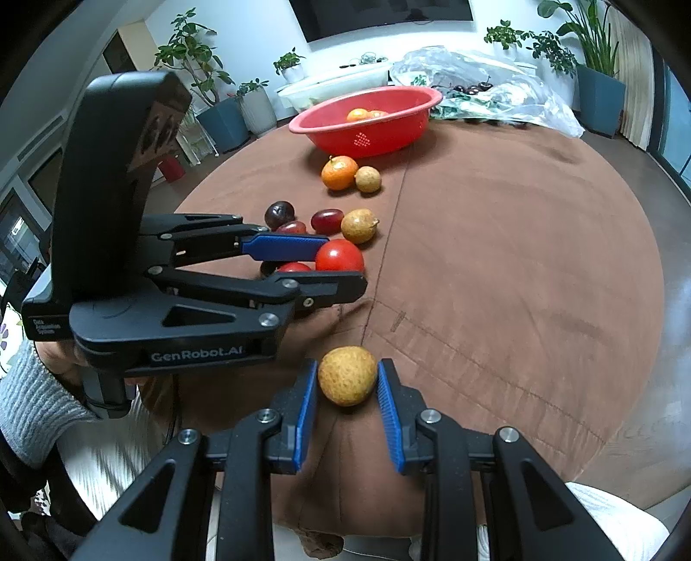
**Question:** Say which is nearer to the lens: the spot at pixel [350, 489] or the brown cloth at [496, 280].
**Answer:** spot at pixel [350, 489]

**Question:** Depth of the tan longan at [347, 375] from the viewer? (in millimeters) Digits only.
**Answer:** 108

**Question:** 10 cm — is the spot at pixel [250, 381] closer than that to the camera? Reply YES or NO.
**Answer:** NO.

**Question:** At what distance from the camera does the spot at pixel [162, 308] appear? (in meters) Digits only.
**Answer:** 0.076

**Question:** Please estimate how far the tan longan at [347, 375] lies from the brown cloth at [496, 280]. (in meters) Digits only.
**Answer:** 0.111

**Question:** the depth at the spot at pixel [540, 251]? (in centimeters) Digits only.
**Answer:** 14.8

